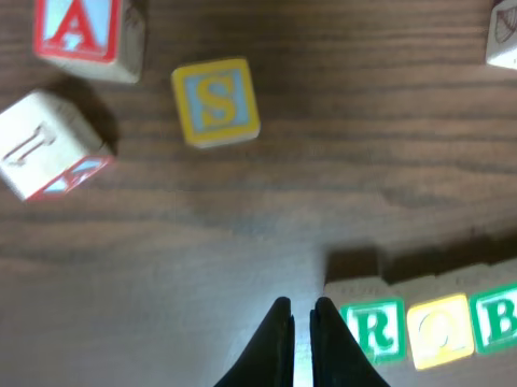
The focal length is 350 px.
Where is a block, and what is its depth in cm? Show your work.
Pixel: (40, 144)
Opposite edges: (3, 178), (81, 115)
Size in pixels = sqrt((81 - 3)^2 + (178 - 115)^2) = 100 px
Real size: about 3.8 cm
Distance from the camera = focal length * real size / size in pixels = 350 * 3.8 / 100 = 13.3 cm
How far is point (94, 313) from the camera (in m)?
0.167
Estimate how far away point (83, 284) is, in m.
0.165
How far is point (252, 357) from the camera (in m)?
0.065
